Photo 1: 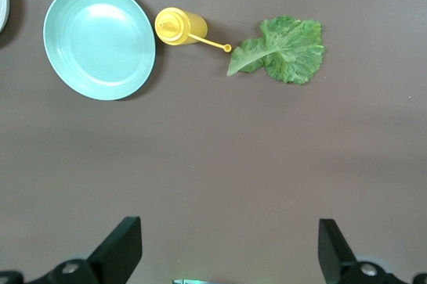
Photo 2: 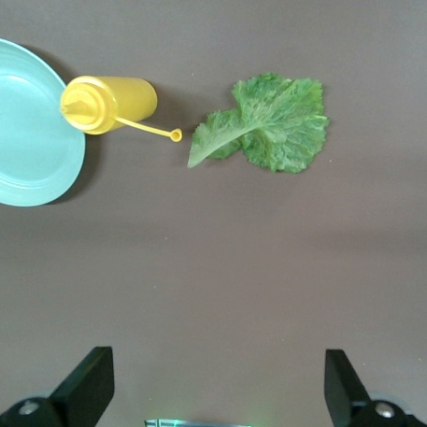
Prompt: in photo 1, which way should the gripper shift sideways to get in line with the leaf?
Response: right

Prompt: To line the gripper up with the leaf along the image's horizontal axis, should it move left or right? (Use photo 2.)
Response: right

